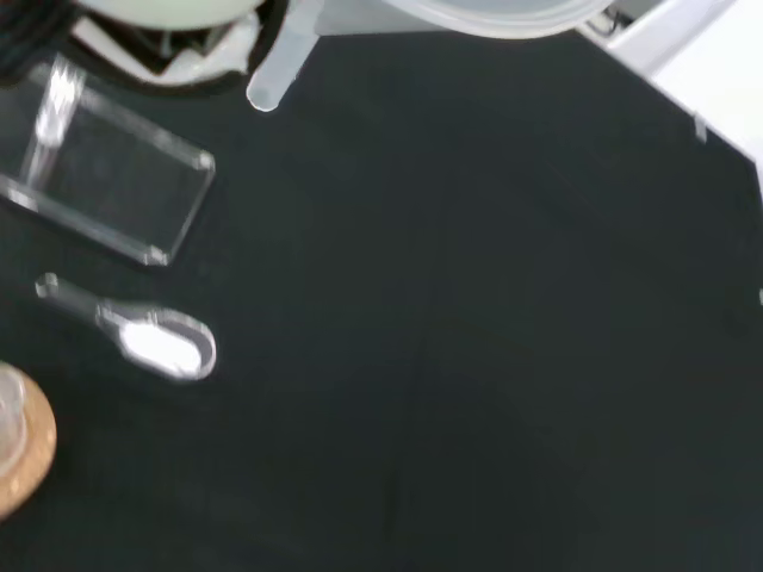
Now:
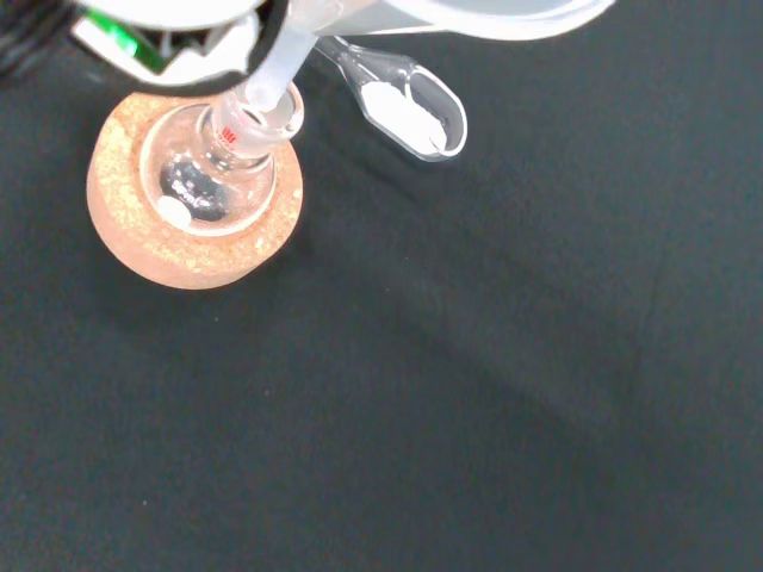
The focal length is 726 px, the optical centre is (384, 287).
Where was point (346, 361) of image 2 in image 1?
[110, 570]
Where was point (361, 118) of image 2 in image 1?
[120, 356]
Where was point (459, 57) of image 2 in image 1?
[213, 289]
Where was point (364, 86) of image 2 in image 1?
[122, 329]
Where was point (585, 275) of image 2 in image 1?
[338, 453]
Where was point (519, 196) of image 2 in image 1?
[273, 395]
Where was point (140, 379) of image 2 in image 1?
out of view
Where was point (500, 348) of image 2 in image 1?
[259, 532]
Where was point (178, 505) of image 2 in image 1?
out of view
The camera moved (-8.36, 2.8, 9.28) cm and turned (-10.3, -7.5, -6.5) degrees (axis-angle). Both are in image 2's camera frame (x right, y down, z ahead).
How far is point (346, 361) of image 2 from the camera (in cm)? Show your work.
Same point in image 1: (110, 570)
Lens distortion: small
Corrected for the turn = (110, 570) rotated by (10.3, 7.5, 6.5) degrees = (204, 396)
Disparity in x = 204 - 346 = -142 px
Pixels from centre = 204 - 384 = -180 px
Depth = (focal length * move right - pixels from centre * move ahead) / disparity = (726 * (-8.36) - (-180) * 9.28) / (-142) = (-6069.36 - (-1670.4)) / (-142) = -4398.96 / (-142) = 31.0 cm
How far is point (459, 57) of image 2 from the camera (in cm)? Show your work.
Same point in image 1: (213, 289)
Lens distortion: small
Corrected for the turn = (213, 289) rotated by (10.3, 7.5, 6.5) degrees = (317, 145)
Disparity in x = 317 - 459 = -142 px
Pixels from centre = 317 - 384 = -67 px
Depth = (focal length * move right - pixels from centre * move ahead) / disparity = (726 * (-8.36) - (-67) * 9.28) / (-142) = (-6069.36 - (-621.76)) / (-142) = -5447.6 / (-142) = 38.4 cm
